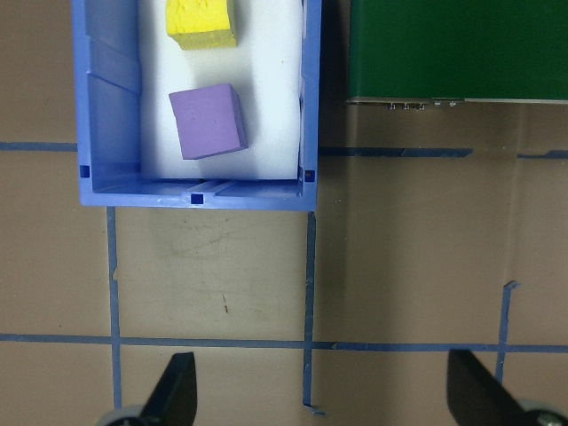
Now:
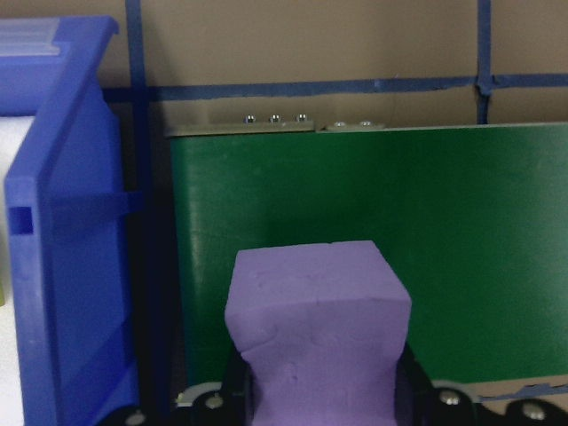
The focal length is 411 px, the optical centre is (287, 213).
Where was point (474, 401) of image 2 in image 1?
on the gripper
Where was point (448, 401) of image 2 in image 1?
on the gripper
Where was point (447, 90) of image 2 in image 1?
out of view
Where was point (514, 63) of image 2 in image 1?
out of view
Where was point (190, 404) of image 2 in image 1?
on the gripper
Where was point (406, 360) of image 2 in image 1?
on the gripper
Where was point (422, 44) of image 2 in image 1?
out of view
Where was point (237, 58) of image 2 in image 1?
out of view
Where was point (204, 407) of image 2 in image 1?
on the gripper
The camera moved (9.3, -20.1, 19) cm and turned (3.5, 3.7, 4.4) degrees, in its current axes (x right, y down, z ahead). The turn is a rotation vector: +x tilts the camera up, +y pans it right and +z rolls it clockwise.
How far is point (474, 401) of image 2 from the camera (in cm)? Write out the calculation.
In image 1: it moves with the camera, so can't triangulate
Estimated depth ~ 10.7 cm
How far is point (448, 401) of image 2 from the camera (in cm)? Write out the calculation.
In image 1: it moves with the camera, so can't triangulate
Estimated depth ~ 10.7 cm
